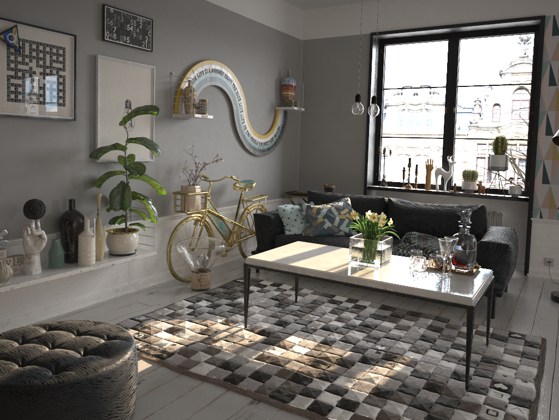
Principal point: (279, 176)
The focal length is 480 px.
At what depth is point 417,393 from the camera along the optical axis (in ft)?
8.11

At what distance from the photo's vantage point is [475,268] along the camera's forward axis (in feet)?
10.2

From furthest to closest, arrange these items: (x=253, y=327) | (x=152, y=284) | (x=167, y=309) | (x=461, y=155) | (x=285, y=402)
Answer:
(x=461, y=155), (x=152, y=284), (x=167, y=309), (x=253, y=327), (x=285, y=402)

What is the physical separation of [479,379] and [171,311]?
82.9 inches

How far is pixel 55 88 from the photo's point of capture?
334 cm

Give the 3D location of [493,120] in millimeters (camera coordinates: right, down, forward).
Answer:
(14882, -3907, 33546)

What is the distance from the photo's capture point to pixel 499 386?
256 cm

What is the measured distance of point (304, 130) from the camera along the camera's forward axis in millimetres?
6307

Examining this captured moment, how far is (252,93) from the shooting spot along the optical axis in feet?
17.7

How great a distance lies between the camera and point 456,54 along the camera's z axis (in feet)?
17.9

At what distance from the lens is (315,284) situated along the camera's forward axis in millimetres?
4436

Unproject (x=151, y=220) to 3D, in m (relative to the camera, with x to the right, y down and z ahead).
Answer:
(-0.99, 0.33, 3.74)

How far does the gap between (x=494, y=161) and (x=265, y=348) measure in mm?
3376

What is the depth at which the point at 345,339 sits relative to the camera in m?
3.14

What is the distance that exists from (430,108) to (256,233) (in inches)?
1319

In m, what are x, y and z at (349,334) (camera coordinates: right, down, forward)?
(0.46, 1.05, 3.22)

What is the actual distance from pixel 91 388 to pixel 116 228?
6.58 ft

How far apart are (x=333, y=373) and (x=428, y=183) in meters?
3.37

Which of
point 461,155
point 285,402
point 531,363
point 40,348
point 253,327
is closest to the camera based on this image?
point 40,348

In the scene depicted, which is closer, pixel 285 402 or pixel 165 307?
pixel 285 402

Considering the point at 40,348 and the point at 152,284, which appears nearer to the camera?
the point at 40,348

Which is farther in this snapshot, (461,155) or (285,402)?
(461,155)

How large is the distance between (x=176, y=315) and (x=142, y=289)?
2.53 feet
